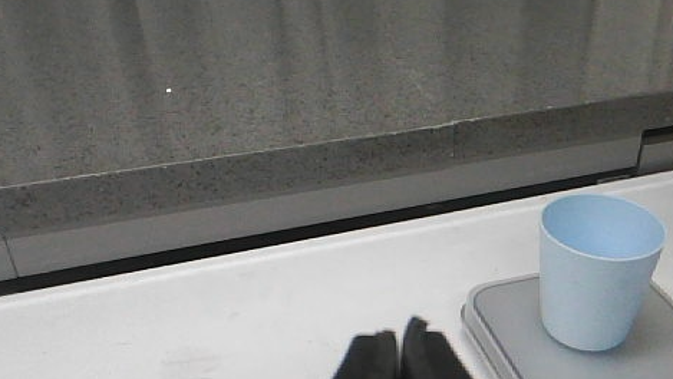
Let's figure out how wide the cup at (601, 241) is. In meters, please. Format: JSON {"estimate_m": 0.065}
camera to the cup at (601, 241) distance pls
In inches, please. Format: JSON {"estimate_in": 18.4}
